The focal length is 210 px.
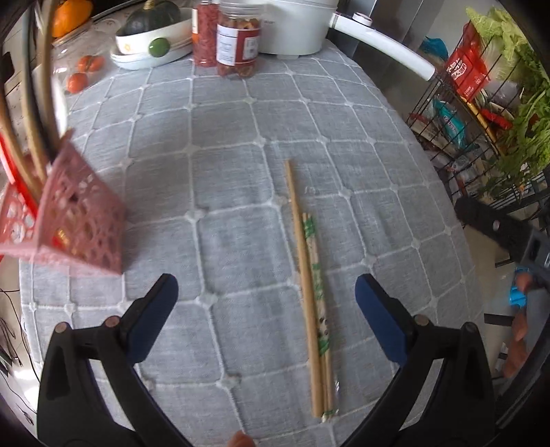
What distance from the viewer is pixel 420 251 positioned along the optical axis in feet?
0.605

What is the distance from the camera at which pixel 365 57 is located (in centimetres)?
49.1

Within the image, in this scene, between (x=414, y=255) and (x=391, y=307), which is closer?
(x=391, y=307)

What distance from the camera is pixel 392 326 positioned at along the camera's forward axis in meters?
0.065

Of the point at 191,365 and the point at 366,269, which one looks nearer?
the point at 191,365

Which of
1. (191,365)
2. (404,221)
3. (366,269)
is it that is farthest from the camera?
(404,221)

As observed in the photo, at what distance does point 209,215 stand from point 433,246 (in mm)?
247

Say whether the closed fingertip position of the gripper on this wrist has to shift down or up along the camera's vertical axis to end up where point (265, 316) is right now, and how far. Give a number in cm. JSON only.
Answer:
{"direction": "down", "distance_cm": 4.1}

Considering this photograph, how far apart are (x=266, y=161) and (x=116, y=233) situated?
0.153 metres

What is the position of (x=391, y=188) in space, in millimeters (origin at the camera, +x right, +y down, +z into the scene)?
(144, -32, 211)

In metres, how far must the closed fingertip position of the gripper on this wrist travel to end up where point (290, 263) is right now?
0.041

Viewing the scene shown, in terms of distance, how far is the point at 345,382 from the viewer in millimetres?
129

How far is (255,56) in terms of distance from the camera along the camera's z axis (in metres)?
0.223

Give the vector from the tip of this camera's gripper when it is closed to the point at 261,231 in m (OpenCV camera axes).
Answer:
(-0.003, -0.023, 0.043)

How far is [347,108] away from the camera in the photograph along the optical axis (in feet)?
0.832

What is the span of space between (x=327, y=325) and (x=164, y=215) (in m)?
0.164

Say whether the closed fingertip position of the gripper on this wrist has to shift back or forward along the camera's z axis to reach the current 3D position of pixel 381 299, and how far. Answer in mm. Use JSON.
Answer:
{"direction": "back", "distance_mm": 53}

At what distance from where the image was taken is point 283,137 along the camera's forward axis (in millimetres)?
216

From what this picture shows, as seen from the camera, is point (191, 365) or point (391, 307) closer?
point (391, 307)

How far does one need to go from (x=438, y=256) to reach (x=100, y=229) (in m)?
0.332

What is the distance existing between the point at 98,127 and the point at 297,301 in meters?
0.302

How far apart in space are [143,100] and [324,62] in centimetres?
30.9

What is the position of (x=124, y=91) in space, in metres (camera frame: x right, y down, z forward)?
(-0.206, -0.183, 0.216)

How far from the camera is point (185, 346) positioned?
13.0cm

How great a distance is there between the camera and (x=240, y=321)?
0.471ft

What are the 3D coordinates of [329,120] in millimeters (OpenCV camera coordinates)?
(80, -121, 238)

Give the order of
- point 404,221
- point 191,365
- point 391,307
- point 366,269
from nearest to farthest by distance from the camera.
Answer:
point 391,307
point 191,365
point 366,269
point 404,221
